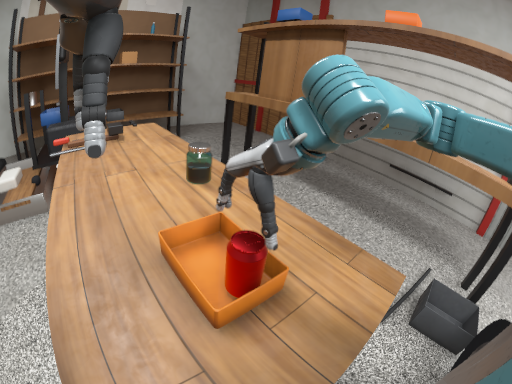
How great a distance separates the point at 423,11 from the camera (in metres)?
2.116

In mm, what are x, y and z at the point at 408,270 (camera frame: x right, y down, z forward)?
(1366, 703, 1643)

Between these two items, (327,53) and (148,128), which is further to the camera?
(327,53)

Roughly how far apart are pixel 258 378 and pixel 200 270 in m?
0.239

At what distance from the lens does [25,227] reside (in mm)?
1372

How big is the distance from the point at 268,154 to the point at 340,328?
1.157 feet

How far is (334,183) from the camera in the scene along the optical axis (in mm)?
3183

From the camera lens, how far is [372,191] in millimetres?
3122

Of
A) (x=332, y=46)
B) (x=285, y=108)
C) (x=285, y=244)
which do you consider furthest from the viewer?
(x=285, y=108)

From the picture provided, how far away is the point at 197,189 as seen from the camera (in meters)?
0.733

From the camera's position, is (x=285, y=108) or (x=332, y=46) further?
(x=285, y=108)

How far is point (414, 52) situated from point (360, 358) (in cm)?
402.5

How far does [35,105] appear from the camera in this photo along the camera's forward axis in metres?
2.188

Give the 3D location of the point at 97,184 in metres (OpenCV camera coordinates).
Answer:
(-0.558, -0.026, 0.669)

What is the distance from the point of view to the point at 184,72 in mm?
4791

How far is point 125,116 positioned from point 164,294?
4375 mm

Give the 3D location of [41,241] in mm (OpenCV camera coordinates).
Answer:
(-1846, 426, 1312)

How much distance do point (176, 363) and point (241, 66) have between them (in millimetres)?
6426

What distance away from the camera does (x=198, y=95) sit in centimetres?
533.2

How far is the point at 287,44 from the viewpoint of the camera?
202.9 cm

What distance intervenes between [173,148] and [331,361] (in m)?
1.079

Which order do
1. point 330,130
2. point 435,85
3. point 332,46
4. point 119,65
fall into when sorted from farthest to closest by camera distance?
point 119,65
point 435,85
point 332,46
point 330,130

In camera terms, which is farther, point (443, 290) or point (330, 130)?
point (443, 290)
